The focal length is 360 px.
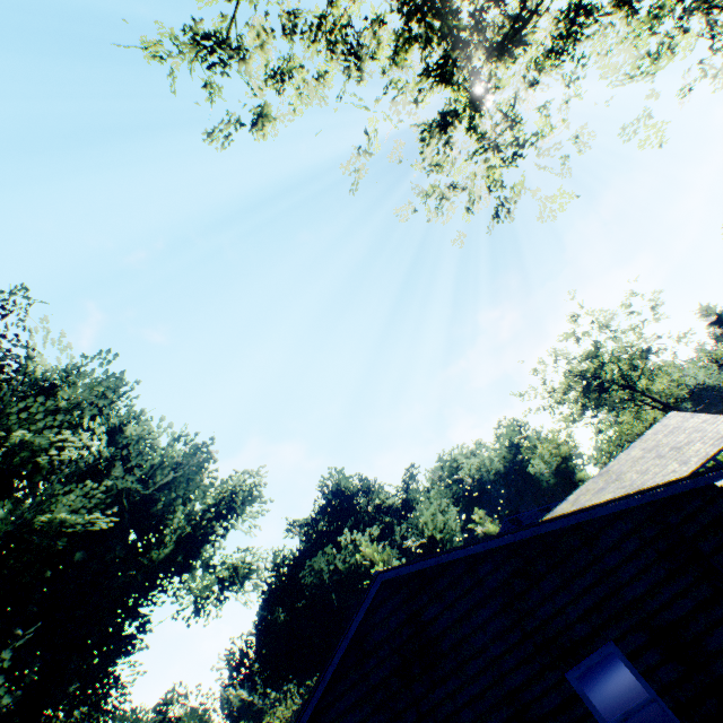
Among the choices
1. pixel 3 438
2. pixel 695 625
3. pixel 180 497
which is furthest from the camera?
pixel 180 497

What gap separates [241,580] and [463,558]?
29.7 metres

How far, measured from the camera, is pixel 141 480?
28797 millimetres

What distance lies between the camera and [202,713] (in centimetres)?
5219

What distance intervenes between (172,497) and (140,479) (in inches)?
111

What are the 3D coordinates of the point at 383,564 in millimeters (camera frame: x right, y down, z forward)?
(2129, 19598, 34938)

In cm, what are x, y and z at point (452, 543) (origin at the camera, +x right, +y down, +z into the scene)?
(1123, 2252, 4462)

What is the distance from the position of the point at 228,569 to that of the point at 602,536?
1224 inches

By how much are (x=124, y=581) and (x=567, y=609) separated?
88.0 feet

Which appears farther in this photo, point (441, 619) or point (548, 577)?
point (441, 619)

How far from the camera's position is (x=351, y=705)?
800 cm

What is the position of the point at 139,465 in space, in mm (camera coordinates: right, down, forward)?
(-17213, 8103, 28031)

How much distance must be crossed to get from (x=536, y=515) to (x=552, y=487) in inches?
2051

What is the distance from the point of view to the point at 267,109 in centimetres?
1137

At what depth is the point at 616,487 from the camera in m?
16.5

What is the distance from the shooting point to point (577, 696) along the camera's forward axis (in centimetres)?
618

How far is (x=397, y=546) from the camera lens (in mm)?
46875

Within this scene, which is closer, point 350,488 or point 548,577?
point 548,577

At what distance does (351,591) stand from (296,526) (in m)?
11.9

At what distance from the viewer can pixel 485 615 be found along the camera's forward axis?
7.28 meters

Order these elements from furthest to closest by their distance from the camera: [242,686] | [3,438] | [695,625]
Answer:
1. [242,686]
2. [3,438]
3. [695,625]

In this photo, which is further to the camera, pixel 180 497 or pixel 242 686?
pixel 242 686

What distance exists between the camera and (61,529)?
20.5 m
